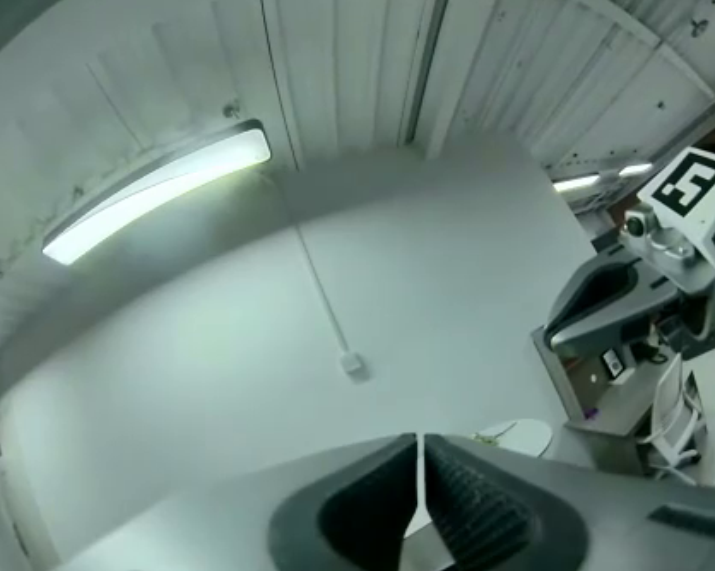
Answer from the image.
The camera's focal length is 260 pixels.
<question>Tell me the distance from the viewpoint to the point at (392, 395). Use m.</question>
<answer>about 1.185 m</answer>
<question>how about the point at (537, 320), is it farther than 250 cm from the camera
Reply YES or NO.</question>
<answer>NO</answer>
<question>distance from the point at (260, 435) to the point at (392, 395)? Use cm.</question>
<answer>about 67.4 cm</answer>
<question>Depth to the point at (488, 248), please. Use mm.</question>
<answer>about 1447 mm</answer>
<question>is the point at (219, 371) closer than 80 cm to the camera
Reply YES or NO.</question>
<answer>NO</answer>
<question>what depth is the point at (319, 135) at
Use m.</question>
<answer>about 1.496 m</answer>
